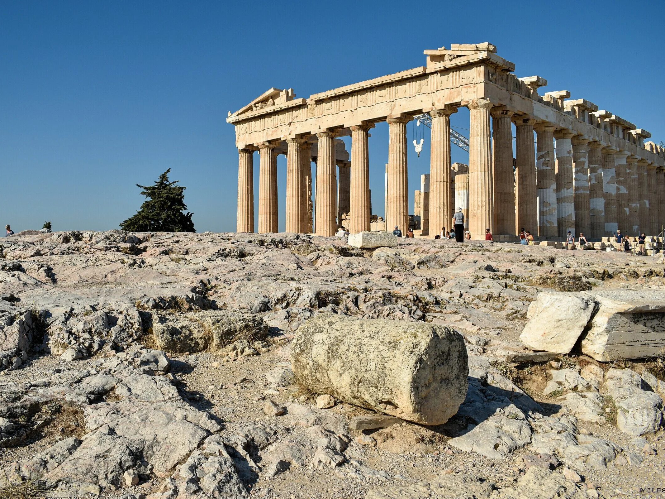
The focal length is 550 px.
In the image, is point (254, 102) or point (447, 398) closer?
point (447, 398)

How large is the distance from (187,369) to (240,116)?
30.6 m

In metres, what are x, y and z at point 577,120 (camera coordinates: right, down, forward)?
(14.09, -7.41, 32.24)

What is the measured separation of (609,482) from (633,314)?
3.60 meters

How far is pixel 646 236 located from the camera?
121 feet

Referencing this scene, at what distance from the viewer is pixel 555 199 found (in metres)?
30.9

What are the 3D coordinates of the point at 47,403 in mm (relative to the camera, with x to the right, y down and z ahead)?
(-2908, 1565, 5548)

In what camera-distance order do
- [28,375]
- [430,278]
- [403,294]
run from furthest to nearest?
[430,278] → [403,294] → [28,375]

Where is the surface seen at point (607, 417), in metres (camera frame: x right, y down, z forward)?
(3.51, 2.14, 7.16)

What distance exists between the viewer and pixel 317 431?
5.65m

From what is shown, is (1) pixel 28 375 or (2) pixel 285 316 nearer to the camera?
(1) pixel 28 375

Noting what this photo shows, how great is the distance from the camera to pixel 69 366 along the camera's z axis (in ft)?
22.6

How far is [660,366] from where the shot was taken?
28.5 ft

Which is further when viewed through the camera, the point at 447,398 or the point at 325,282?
the point at 325,282

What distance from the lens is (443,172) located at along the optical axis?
2613 centimetres

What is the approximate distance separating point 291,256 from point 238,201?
77.0ft

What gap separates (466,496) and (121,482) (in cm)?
299

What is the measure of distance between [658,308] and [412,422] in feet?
15.9

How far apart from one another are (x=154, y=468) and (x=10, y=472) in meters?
1.16

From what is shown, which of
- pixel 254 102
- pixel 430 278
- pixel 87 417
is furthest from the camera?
pixel 254 102

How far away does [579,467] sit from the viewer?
5.75 m

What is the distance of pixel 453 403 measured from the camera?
5.89 meters

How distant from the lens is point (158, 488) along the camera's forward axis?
15.3 ft
